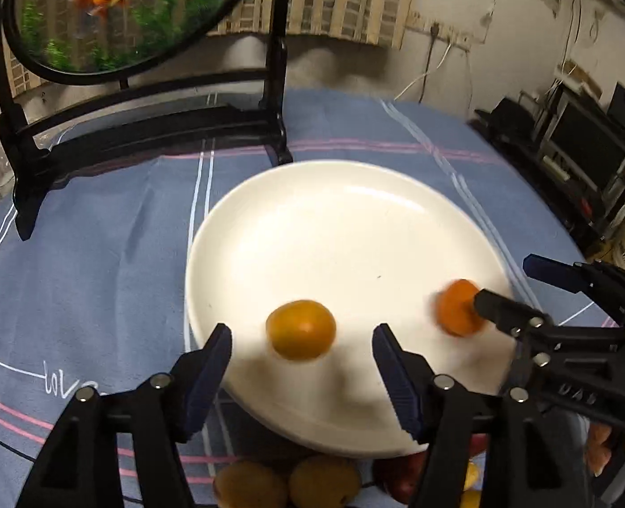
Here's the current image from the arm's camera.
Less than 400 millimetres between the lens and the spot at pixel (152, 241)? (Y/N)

Y

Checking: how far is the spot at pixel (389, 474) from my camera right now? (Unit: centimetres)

11.1 centimetres

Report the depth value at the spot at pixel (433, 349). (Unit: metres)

0.181 metres

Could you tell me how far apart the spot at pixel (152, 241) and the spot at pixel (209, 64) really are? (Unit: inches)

31.9 inches

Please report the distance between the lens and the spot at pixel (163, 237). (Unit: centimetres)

21.0 centimetres

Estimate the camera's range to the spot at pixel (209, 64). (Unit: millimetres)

696 millimetres

